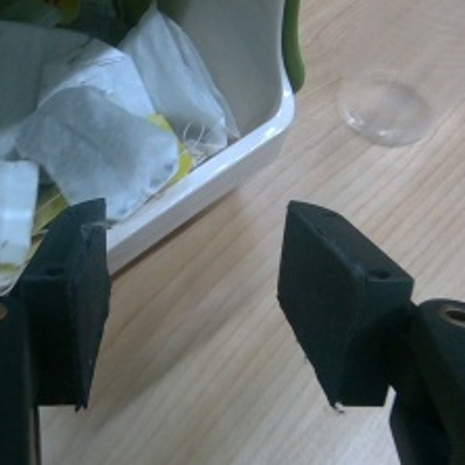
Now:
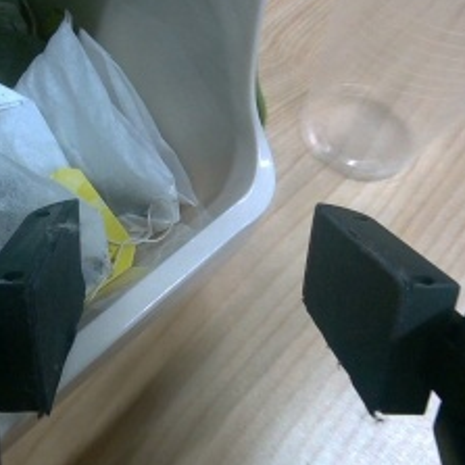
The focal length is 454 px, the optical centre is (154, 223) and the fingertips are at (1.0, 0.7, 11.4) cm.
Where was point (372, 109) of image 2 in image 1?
[399, 90]
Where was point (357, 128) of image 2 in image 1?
[386, 105]
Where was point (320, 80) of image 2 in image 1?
[354, 66]
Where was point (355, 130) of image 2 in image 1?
[384, 107]
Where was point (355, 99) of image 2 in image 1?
[385, 82]
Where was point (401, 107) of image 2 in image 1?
[425, 88]
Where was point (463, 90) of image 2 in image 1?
out of view
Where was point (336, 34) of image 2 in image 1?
[367, 26]
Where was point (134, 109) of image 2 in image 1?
[197, 65]
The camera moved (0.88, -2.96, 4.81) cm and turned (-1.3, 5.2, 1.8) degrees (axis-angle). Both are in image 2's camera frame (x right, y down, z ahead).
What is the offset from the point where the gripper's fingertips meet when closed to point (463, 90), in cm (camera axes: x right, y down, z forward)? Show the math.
Match in image 1: out of view, so can't triangulate
Estimated depth: about 14.1 cm
Right of the camera = (x - centre x) * depth / focal length = (463 - 154) * 14.1 / 454 = 9.6 cm
Down from the camera = (y - centre y) * depth / focal length = (90 - 223) * 14.1 / 454 = -4.1 cm
Offset = (right, down, depth) - fingertips = (9.6, -4.1, 14.1) - (1.0, 0.7, 11.4) = (8.6, -4.8, 2.7) cm
Is that point where the fingertips would close? no
